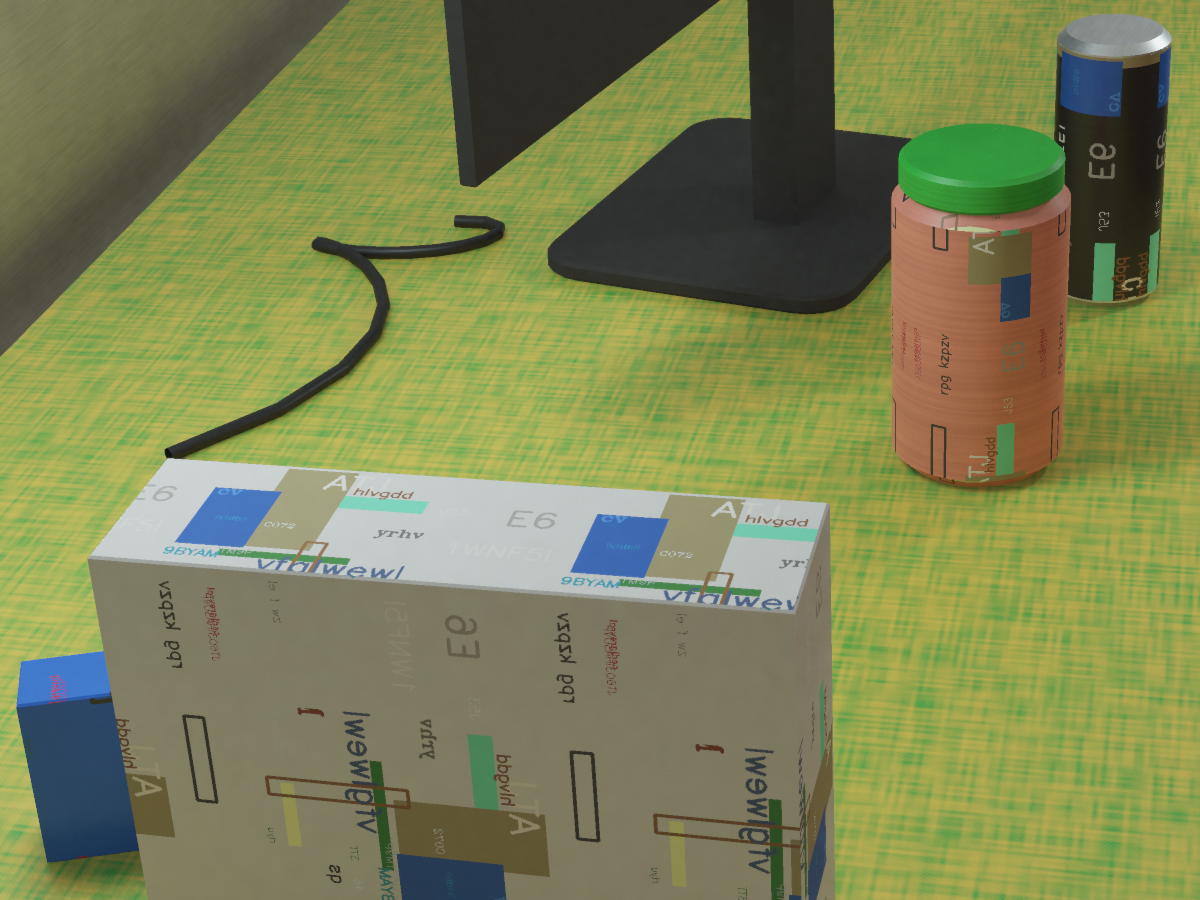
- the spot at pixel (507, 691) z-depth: 0.73 m
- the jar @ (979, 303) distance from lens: 1.02 m
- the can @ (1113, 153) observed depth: 1.18 m
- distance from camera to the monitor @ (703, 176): 1.37 m
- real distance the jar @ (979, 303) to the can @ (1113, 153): 0.19 m
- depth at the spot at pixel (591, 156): 1.43 m
